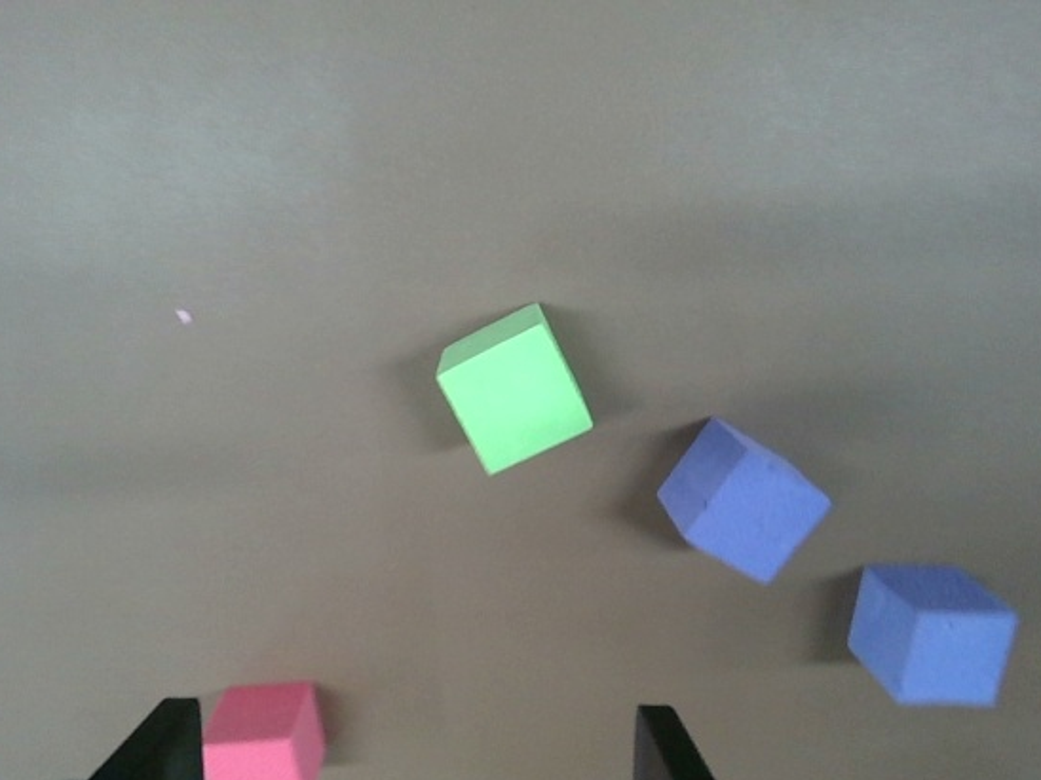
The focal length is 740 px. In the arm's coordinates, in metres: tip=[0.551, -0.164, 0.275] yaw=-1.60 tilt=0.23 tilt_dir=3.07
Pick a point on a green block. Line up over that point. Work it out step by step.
Green block: pixel (508, 384)
Where the gripper would land: (450, 415)
Offset right in the image ≈ 0.031 m
Offset up in the image ≈ 0.031 m
Image right, in the arm's axes = (cos(yaw), sin(yaw)) = (cos(-1.60), sin(-1.60)) = (-0.029, -1.000)
Image up, in the arm's axes = (-sin(yaw), cos(yaw)) = (1.000, -0.029)
Move = offset right * image right + offset up * image up = 0.031 * (-0.029, -1.000) + 0.031 * (1.000, -0.029) = (0.030, -0.032) m
New position = tip + move = (0.551, -0.164) + (0.030, -0.032) = (0.581, -0.196) m
Length of the move = sqrt(0.030^2 + (-0.032)^2) = 0.044 m
Lined up already (within 0.02 m)? 0.044 >= 0.02, so no
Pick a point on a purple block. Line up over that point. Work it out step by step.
Purple block: pixel (739, 503)
Where the gripper would land: (450, 415)
Offset right in the image ≈ 0.155 m
Offset up in the image ≈ -0.037 m
Image right, in the arm's axes = (cos(yaw), sin(yaw)) = (cos(-1.60), sin(-1.60)) = (-0.029, -1.000)
Image up, in the arm's axes = (-sin(yaw), cos(yaw)) = (1.000, -0.029)
Move = offset right * image right + offset up * image up = 0.155 * (-0.029, -1.000) + (-0.037) * (1.000, -0.029) = (-0.041, -0.154) m
New position = tip + move = (0.551, -0.164) + (-0.041, -0.154) = (0.510, -0.318) m
Length of the move = sqrt((-0.041)^2 + (-0.154)^2) = 0.159 m
Lined up already (within 0.02 m)? 0.159 >= 0.02, so no
